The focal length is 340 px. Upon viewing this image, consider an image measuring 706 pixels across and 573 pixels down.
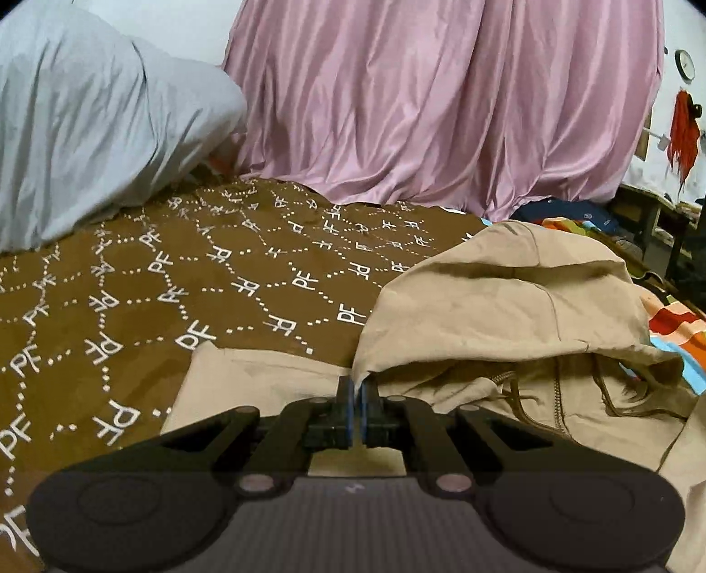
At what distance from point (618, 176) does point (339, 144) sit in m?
1.15

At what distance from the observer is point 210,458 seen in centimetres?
6.5

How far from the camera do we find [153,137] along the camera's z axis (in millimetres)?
449

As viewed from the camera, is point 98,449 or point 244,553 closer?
point 244,553

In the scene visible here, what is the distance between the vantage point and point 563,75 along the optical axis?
35.55 inches

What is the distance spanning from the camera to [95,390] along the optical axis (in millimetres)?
153

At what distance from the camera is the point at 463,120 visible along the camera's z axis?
96.9cm

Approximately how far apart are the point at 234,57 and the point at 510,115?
3.173ft

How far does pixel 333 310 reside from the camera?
0.31 m

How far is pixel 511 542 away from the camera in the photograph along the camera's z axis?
39 mm

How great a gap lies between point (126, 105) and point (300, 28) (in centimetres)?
65.6

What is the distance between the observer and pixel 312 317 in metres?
0.29

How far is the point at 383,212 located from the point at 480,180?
0.60 metres

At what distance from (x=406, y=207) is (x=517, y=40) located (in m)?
0.84

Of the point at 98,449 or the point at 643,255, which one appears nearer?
the point at 98,449

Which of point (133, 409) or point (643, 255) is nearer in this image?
point (133, 409)

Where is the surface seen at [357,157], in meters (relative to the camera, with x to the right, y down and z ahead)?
(0.010, -0.325, 0.807)

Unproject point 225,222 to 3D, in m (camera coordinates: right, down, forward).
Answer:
(-0.183, -0.093, 0.455)

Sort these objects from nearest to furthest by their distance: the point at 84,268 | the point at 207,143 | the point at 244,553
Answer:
the point at 244,553 → the point at 84,268 → the point at 207,143

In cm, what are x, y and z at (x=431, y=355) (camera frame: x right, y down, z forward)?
(3.7, 3.3, 15.6)

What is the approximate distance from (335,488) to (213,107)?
705 millimetres

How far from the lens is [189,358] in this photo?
0.20 metres

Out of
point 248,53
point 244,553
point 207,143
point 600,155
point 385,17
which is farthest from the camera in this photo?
point 600,155
